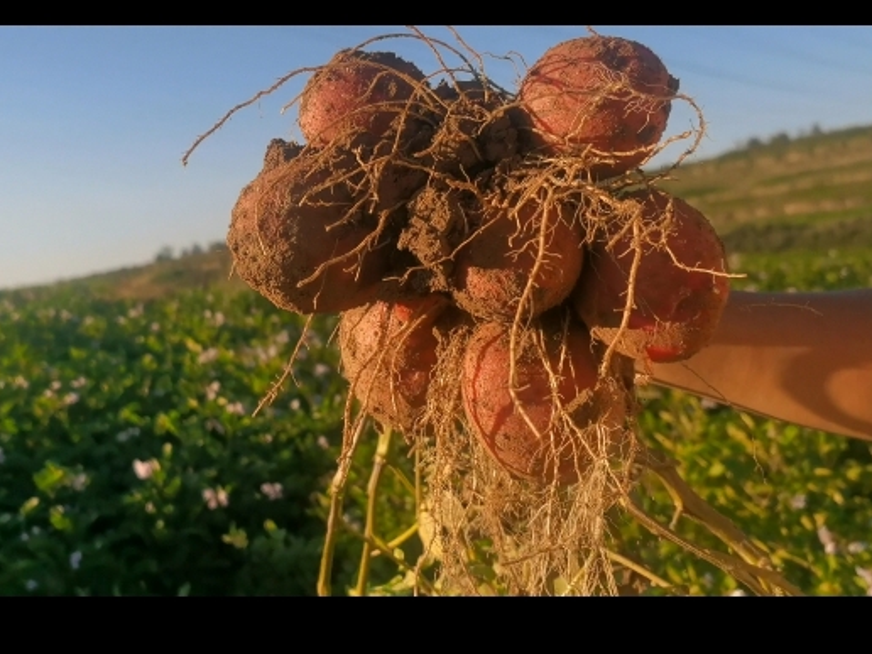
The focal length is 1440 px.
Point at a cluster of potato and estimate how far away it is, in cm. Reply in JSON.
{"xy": [487, 239], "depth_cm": 56.5}
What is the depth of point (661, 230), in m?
0.550
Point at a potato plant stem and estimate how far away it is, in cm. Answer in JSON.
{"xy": [338, 504], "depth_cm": 68.8}
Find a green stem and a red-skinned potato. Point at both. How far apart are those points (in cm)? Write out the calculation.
Green stem: at (372, 514), depth ≈ 65.9 cm
Red-skinned potato: at (305, 235), depth ≈ 54.7 cm
Offset in the image plane ≈ 12.5 cm
Depth offset = 65.9 - 54.7 = 11.2 cm
Total distance = sqrt(offset in the image plane^2 + depth offset^2) = sqrt(12.5^2 + 11.2^2) = 16.8 cm
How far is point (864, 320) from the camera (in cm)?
69.0
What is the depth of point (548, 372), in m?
0.586
